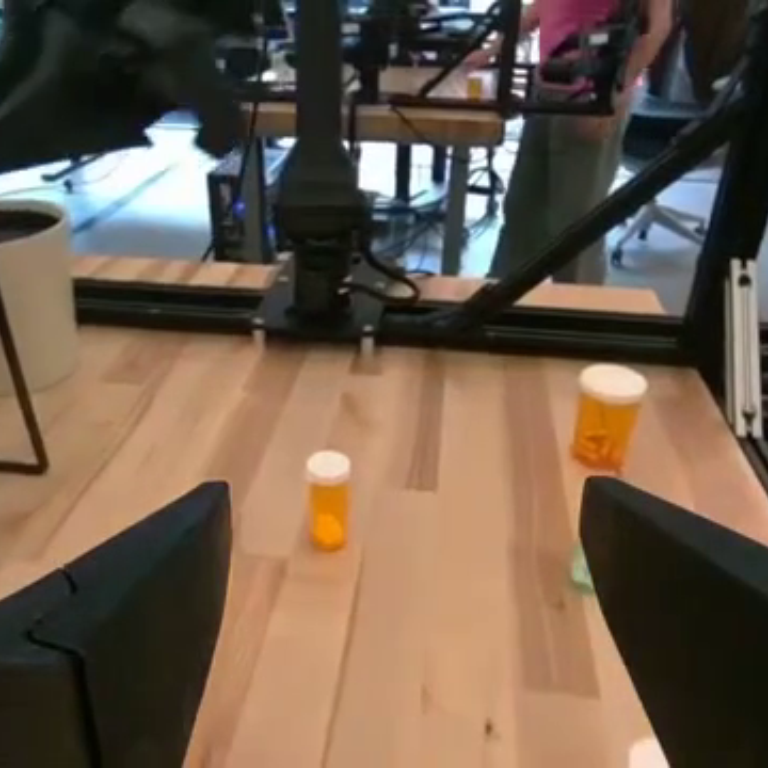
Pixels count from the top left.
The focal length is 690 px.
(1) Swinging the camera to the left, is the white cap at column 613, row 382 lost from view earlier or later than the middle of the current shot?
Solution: Earlier.
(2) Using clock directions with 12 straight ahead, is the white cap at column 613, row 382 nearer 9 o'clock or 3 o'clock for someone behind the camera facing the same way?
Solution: 3 o'clock.
